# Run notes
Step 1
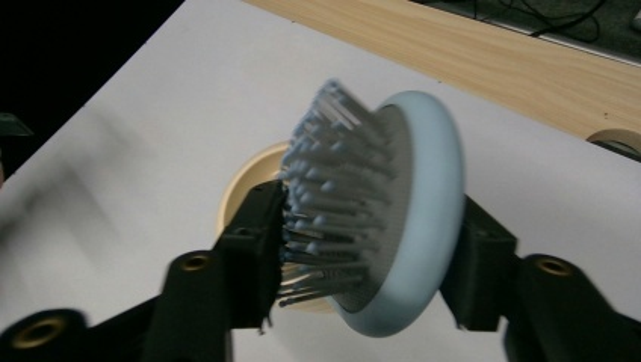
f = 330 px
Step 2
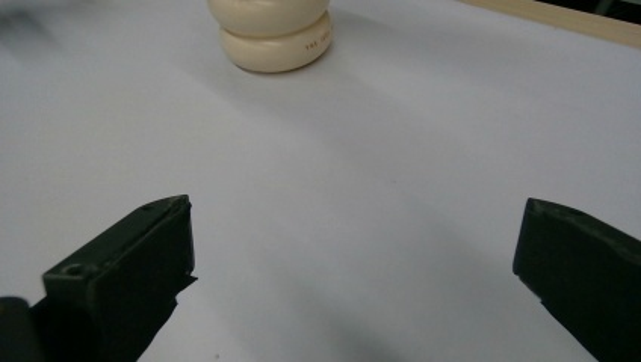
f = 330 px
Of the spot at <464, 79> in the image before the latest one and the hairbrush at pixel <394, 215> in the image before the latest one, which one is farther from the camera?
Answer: the spot at <464, 79> in the image before the latest one
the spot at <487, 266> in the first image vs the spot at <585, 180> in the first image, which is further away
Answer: the spot at <585, 180> in the first image
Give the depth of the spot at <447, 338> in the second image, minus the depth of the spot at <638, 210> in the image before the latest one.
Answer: -7.2 cm
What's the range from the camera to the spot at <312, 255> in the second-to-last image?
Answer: 8.7 cm
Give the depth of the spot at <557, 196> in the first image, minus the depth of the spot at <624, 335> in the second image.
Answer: 17.3 cm
